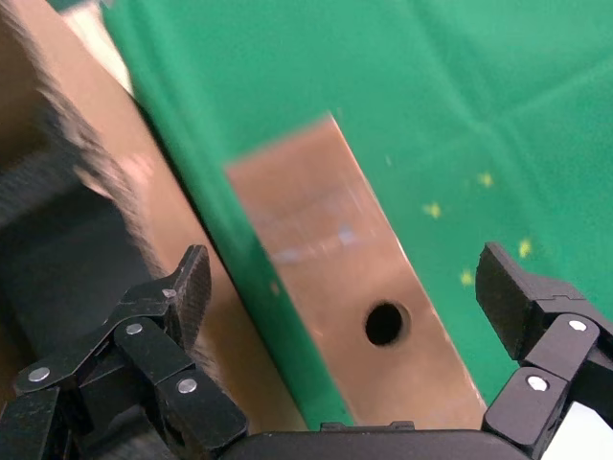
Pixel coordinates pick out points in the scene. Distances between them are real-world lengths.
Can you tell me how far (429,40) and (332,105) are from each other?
0.118 meters

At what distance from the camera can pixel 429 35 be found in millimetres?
412

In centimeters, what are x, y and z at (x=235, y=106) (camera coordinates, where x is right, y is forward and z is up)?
(-6.8, 40.0, 11.7)

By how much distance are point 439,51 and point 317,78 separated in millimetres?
126

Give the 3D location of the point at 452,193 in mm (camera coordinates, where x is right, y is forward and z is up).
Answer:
(148, 419, 37)

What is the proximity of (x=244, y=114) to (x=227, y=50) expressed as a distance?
0.063 m

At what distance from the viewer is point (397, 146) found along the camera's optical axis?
0.414m

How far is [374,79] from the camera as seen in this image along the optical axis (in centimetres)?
41.0

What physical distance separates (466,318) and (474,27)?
0.967ft

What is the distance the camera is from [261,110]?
0.402 meters

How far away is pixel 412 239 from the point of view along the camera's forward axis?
0.417m

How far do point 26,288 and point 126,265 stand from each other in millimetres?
94

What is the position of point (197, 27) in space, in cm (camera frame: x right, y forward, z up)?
(-10.2, 39.5, 19.1)

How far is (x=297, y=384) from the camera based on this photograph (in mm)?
411

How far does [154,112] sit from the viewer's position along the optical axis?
392 mm

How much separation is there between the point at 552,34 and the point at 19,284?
577mm

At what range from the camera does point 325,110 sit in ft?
1.335

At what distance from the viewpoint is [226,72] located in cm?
39.9
